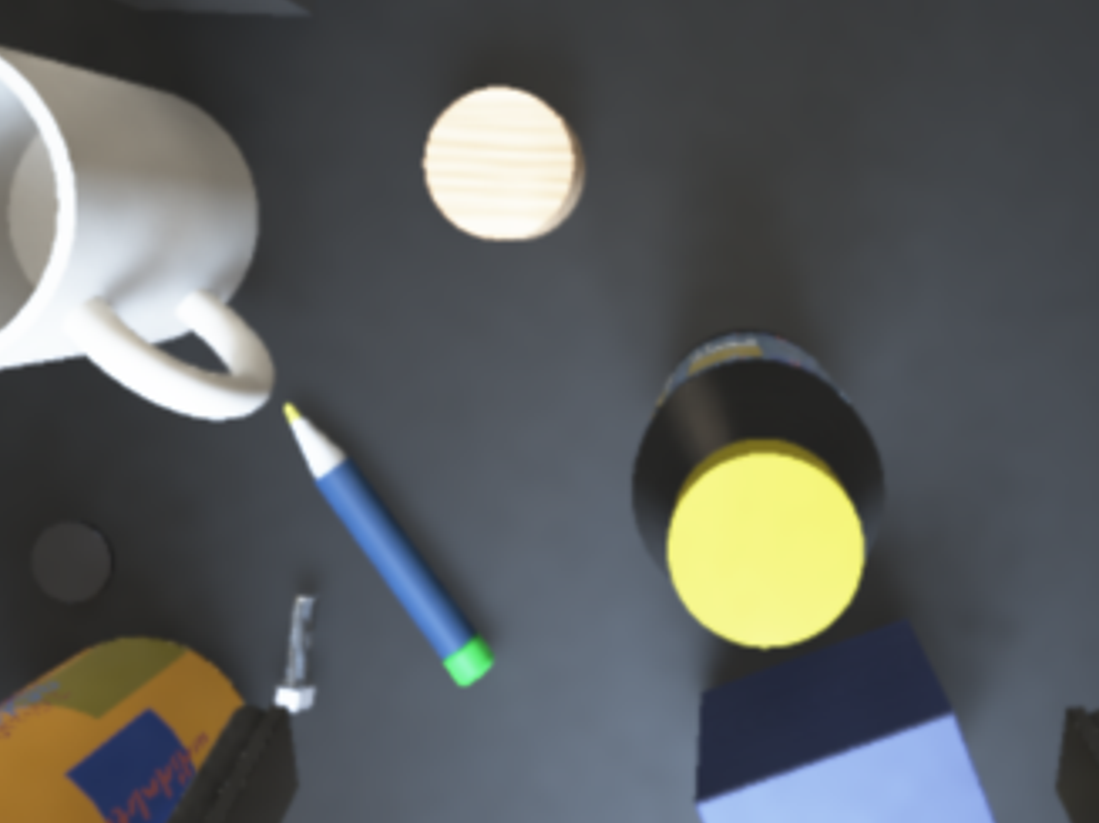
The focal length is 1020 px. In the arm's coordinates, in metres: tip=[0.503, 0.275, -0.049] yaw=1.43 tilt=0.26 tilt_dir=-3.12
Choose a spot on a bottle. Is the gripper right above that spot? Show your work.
Bottle: at (761, 498)
Going straight down, the gripper lands at: (692, 590)
Error right in the image ≈ 0.011 m
Error up in the image ≈ 0.015 m
Image right, in the arm's axes = (cos(yaw), sin(yaw)) = (cos(1.43), sin(1.43)) = (0.140, 0.990)
Image up, in the arm's axes = (-sin(yaw), cos(yaw)) = (-0.990, 0.140)
Move = error right × image right + error up × image up = 0.011 × (0.140, 0.990) + 0.015 × (-0.990, 0.140) = (-0.013, 0.013) m
New position = tip + move = (0.503, 0.275) + (-0.013, 0.013) = (0.490, 0.288) m
Length of the move = √((-0.013)² + 0.013²) = 0.018 m
Lined up (within 0.02 m)? 0.018 < 0.02, so yes
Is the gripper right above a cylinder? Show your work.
Cylinder: at (505, 166)
Going straight down, the gripper lands at: (692, 590)
Error right in the image ≈ -0.052 m
Error up in the image ≈ 0.074 m
Image right, in the arm's axes = (cos(yaw), sin(yaw)) = (cos(1.43), sin(1.43)) = (0.140, 0.990)
Image up, in the arm's axes = (-sin(yaw), cos(yaw)) = (-0.990, 0.140)
Move = error right × image right + error up × image up = -0.052 × (0.140, 0.990) + 0.074 × (-0.990, 0.140) = (-0.081, -0.041) m
New position = tip + move = (0.503, 0.275) + (-0.081, -0.041) = (0.422, 0.234) m
Length of the move = √((-0.081)² + (-0.041)²) = 0.091 m
Lined up (within 0.02 m)? 0.091 ≥ 0.02, so no
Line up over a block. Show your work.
Block: at (845, 791)
Going straight down, the gripper lands at: (692, 590)
Error right in the image ≈ 0.032 m
Error up in the image ≈ -0.068 m
Image right, in the arm's axes = (cos(yaw), sin(yaw)) = (cos(1.43), sin(1.43)) = (0.140, 0.990)
Image up, in the arm's axes = (-sin(yaw), cos(yaw)) = (-0.990, 0.140)
Move = error right × image right + error up × image up = 0.032 × (0.140, 0.990) + (-0.068) × (-0.990, 0.140) = (0.072, 0.022) m
New position = tip + move = (0.503, 0.275) + (0.072, 0.022) = (0.575, 0.297) m
Length of the move = √(0.072² + 0.022²) = 0.075 m
Lined up to begin with (within 0.02 m)? 0.075 ≥ 0.02, so no
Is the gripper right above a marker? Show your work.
Marker: at (394, 555)
Going straight down, the gripper lands at: (692, 590)
Error right in the image ≈ -0.085 m
Error up in the image ≈ -0.031 m (measured in the arm's xy plane; from this camera angle, the point appears above the landing spot)
Image right, in the arm's axes = (cos(yaw), sin(yaw)) = (cos(1.43), sin(1.43)) = (0.140, 0.990)
Image up, in the arm's axes = (-sin(yaw), cos(yaw)) = (-0.990, 0.140)
Move = error right × image right + error up × image up = -0.085 × (0.140, 0.990) + (-0.031) × (-0.990, 0.140) = (0.019, -0.088) m
New position = tip + move = (0.503, 0.275) + (0.019, -0.088) = (0.522, 0.187) m
Length of the move = √(0.019² + (-0.088)²) = 0.090 m
Lined up (within 0.02 m)? 0.090 ≥ 0.02, so no
